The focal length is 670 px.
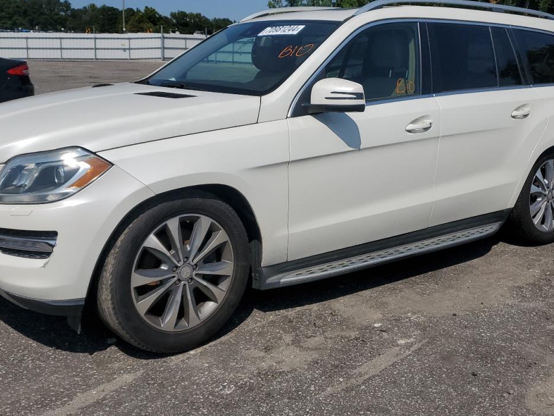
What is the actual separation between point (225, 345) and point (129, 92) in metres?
1.63

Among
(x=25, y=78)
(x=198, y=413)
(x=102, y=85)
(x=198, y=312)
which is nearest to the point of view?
(x=198, y=413)

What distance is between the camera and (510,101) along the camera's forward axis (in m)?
4.80

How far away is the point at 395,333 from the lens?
3825 mm

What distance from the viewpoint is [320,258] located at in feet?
13.0

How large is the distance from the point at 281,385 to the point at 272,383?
1.8 inches

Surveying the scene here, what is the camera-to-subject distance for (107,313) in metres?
3.24

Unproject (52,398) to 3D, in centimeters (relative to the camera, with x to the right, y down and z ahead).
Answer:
(-103, 87, 309)

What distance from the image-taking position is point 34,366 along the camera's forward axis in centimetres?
338

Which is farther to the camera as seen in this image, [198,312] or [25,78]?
[25,78]

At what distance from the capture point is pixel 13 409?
300 centimetres

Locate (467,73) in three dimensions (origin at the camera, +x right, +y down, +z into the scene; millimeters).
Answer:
(1306, -923, 4613)

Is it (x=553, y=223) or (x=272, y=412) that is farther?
(x=553, y=223)

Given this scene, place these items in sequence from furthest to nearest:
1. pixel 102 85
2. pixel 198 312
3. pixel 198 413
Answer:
pixel 102 85 > pixel 198 312 > pixel 198 413

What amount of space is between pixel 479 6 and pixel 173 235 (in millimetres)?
2932

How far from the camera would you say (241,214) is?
12.0ft

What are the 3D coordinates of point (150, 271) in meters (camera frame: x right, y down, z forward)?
(-0.62, 0.31, 3.30)

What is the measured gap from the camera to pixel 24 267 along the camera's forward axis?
10.2 feet

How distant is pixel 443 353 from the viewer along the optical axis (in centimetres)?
359

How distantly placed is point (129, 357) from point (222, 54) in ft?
6.84

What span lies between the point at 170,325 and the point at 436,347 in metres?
1.44

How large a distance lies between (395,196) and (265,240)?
0.98 m

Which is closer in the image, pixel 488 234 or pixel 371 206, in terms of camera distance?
pixel 371 206
